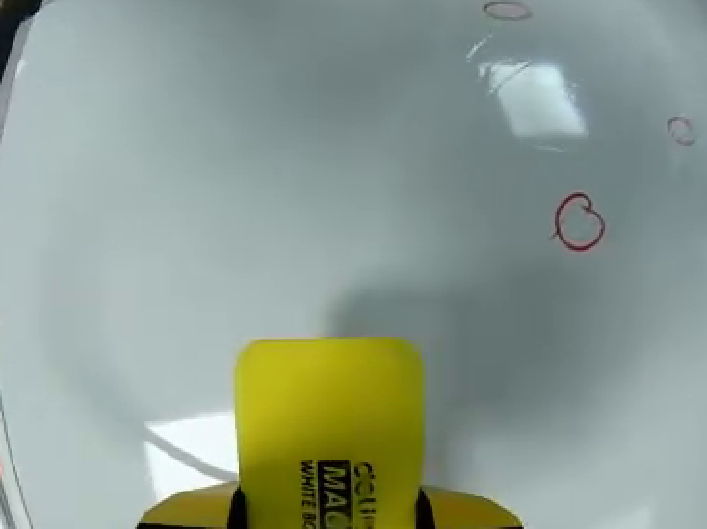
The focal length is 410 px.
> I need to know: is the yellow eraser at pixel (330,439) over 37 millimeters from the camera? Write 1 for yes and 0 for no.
1
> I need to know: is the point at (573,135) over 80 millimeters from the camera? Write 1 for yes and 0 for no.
1
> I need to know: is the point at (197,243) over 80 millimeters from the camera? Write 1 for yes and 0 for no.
1
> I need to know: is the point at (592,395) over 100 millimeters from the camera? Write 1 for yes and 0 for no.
1
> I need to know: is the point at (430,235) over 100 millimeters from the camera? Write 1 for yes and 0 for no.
1
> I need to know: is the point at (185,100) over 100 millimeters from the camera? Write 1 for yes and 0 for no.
1
